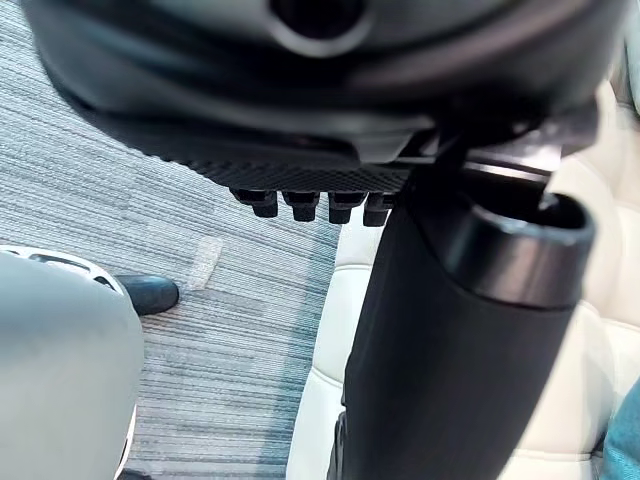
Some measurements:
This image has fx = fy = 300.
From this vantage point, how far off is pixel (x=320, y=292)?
676 mm
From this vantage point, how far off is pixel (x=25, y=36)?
484 mm
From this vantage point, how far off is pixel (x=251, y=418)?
604 mm
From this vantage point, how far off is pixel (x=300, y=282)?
657 mm
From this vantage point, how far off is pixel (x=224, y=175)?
71 mm
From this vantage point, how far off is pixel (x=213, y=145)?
52 mm
